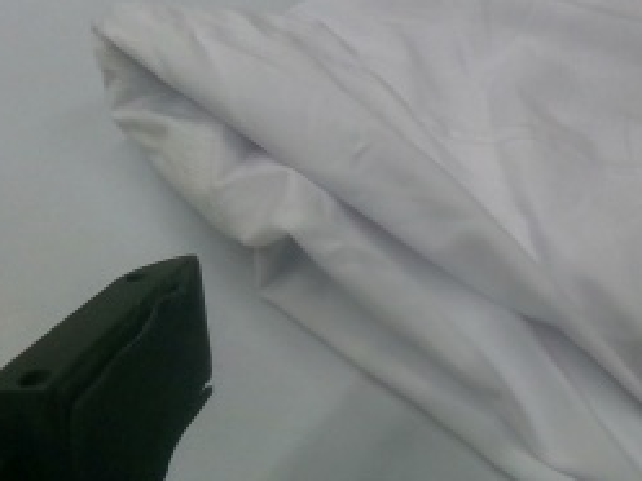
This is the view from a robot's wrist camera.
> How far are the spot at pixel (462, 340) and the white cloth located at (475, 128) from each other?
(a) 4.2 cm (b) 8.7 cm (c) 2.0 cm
(b) 8.7 cm
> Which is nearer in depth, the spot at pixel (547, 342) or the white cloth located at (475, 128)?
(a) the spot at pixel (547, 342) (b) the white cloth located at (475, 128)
(a) the spot at pixel (547, 342)
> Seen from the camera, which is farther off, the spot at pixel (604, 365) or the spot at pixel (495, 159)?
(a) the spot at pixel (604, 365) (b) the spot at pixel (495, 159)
(b) the spot at pixel (495, 159)
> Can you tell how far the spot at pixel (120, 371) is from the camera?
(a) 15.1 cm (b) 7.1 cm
(b) 7.1 cm
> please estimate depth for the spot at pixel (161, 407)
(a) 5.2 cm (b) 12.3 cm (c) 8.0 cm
(c) 8.0 cm
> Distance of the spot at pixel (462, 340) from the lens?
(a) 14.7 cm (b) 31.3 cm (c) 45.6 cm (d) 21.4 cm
(a) 14.7 cm
